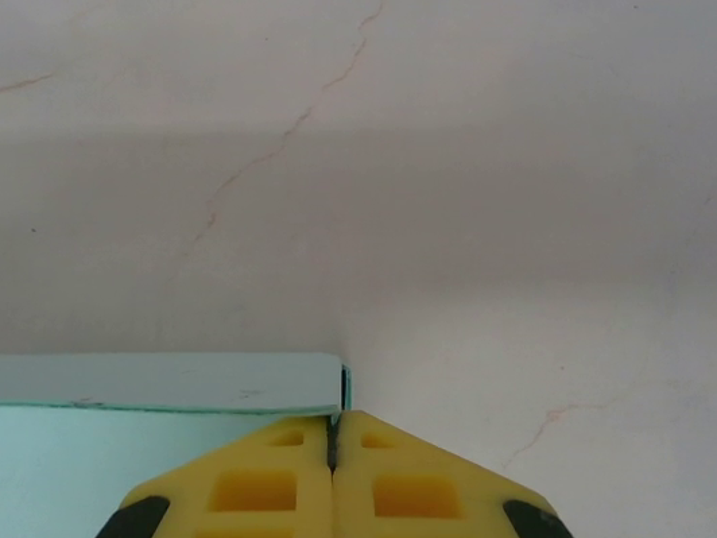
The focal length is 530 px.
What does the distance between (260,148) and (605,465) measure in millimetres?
195

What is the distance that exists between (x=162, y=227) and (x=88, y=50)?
97 millimetres

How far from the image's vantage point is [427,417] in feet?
0.71

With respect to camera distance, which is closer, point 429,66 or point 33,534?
point 33,534

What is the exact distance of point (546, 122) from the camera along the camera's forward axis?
241 millimetres

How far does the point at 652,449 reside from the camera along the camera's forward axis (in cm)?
21.8

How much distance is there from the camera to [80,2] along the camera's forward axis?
24.5 cm

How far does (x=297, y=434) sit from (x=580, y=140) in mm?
209

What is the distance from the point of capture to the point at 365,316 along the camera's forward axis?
8.81 inches

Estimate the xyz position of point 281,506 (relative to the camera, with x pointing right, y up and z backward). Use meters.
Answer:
(-0.011, -0.032, -0.072)

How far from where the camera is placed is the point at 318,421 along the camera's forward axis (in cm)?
8.7

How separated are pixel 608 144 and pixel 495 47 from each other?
6.8 centimetres

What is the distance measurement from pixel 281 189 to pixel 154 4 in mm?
114

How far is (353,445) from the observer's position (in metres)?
0.08

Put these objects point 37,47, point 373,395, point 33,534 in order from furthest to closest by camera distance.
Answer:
point 37,47, point 373,395, point 33,534

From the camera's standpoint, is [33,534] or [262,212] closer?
[33,534]

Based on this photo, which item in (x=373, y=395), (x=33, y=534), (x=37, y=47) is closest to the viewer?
(x=33, y=534)

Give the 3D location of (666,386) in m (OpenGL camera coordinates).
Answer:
(0.125, -0.048, -0.223)

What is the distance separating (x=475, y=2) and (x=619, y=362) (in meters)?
0.17

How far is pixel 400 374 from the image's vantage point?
220mm

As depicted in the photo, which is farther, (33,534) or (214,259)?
(214,259)

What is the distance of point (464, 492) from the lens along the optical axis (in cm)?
6.8

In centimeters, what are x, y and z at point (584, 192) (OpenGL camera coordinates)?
(9.9, 3.4, -23.6)
